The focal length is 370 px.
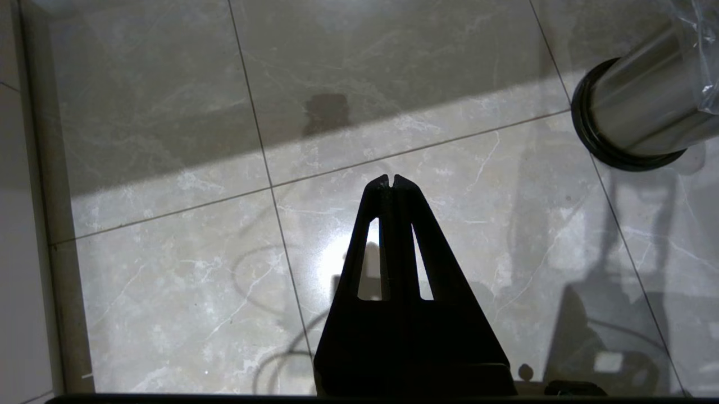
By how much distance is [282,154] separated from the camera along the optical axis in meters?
0.707

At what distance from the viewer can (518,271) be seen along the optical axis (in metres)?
0.666

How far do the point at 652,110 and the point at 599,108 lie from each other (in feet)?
0.357

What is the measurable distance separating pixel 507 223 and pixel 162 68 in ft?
2.430

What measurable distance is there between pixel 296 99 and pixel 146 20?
36.4 centimetres

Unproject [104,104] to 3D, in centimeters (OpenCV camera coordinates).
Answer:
(-50.3, -20.0, 72.5)

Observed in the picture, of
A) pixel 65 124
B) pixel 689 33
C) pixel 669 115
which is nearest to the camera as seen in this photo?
pixel 689 33

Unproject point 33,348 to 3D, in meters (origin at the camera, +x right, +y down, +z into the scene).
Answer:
(-0.472, 0.208, 0.535)

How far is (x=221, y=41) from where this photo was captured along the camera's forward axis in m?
0.753

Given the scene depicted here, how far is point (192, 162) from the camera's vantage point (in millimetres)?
703

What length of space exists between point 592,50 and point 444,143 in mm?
373

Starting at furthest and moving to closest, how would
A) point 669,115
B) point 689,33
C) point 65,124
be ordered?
point 65,124, point 669,115, point 689,33

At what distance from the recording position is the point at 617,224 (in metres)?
0.680

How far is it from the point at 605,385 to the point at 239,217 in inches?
28.00

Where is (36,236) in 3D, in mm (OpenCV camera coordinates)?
(-519, 49, 592)

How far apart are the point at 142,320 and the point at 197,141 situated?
1.119ft

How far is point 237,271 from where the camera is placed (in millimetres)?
665

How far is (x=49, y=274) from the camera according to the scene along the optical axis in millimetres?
635

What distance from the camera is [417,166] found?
0.702 m

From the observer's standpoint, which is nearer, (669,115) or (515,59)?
(669,115)

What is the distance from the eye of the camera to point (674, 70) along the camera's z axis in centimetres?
50.9

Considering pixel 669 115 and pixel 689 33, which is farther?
pixel 669 115
